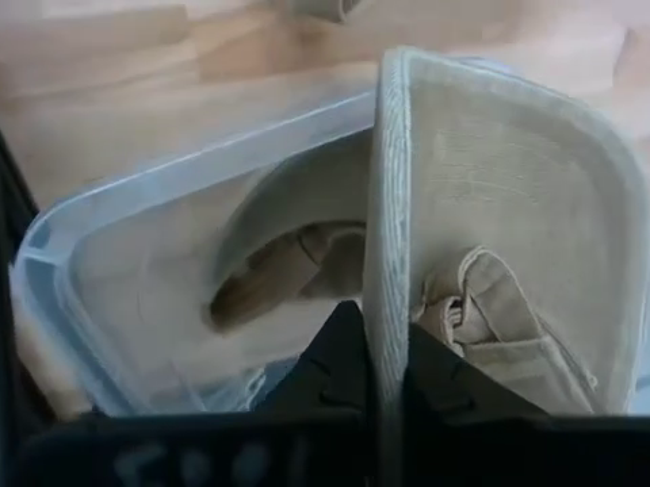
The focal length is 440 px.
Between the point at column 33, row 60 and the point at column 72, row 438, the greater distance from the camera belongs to the point at column 33, row 60.
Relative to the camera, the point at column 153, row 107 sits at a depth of 26.4 cm.
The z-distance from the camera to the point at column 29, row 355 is 32.3 cm.
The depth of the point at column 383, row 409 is 7.7 cm.
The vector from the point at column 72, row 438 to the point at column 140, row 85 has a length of 26.0 cm.
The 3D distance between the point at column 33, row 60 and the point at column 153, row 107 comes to 6.3 cm.
